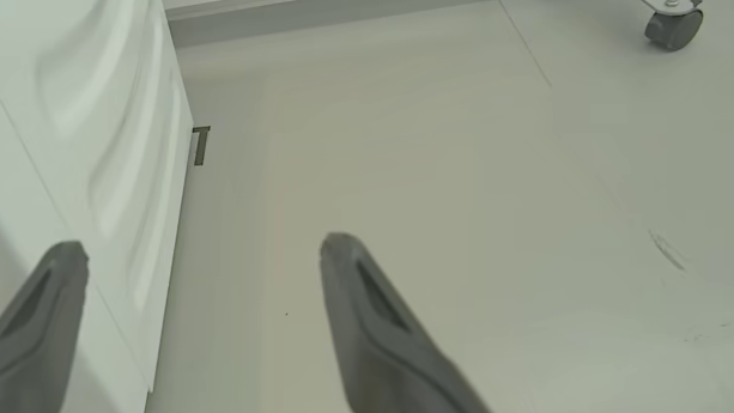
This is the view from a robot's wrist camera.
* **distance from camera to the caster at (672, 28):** 81.8 centimeters
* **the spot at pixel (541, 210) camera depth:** 65.9 centimeters
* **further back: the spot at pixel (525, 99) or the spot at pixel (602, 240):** the spot at pixel (525, 99)
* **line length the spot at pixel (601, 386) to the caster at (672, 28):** 49.4 centimeters
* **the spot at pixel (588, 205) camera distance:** 66.2 centimeters
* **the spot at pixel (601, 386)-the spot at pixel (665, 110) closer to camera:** the spot at pixel (601, 386)
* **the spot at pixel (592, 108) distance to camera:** 77.1 centimeters
